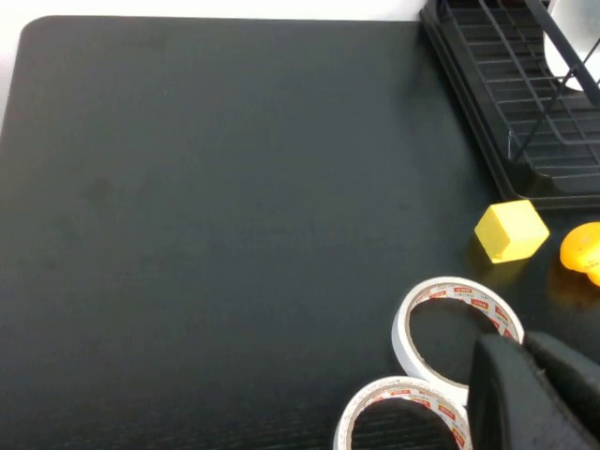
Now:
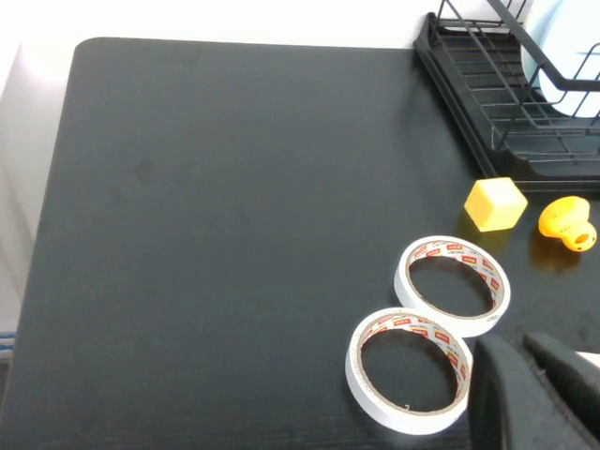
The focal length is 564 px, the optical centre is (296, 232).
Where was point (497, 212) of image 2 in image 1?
[513, 245]
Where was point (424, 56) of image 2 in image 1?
[431, 32]
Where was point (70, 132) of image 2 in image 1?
[12, 144]
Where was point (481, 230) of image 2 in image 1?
[494, 261]
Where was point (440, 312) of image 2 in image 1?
[444, 381]
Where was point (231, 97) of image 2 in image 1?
[205, 91]
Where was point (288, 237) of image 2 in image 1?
[268, 278]
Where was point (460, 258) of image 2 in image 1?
[469, 301]
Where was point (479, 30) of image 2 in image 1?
[495, 0]
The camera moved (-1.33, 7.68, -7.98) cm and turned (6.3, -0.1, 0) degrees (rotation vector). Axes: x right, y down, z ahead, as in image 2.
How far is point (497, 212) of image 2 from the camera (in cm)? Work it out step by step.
Match in image 1: (513, 245)
Lens distortion: small
Corrected for the turn = (513, 245) rotated by (-6.3, 0.1, 0) degrees = (516, 307)
Disparity in y = 307 - 212 = 95 px
Pixels from centre = 307 - 232 = 75 px
Depth = (focal length * move down - pixels from centre * move ahead) / disparity = (564 * 7.68 - 75 * (-7.98)) / 95 = (4331.52 - (-598.5)) / 95 = 4930.02 / 95 = 51.9 cm
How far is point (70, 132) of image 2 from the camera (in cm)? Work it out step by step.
Match in image 1: (12, 144)
Lens distortion: small
Corrected for the turn = (12, 144) rotated by (-6.3, 0.1, 0) degrees = (16, 207)
Disparity in y = 207 - 132 = 75 px
Pixels from centre = 207 - 232 = -25 px
Depth = (focal length * move down - pixels from centre * move ahead) / disparity = (564 * 7.68 - (-25) * (-7.98)) / 75 = (4331.52 - 199.5) / 75 = 4132.02 / 75 = 55.1 cm
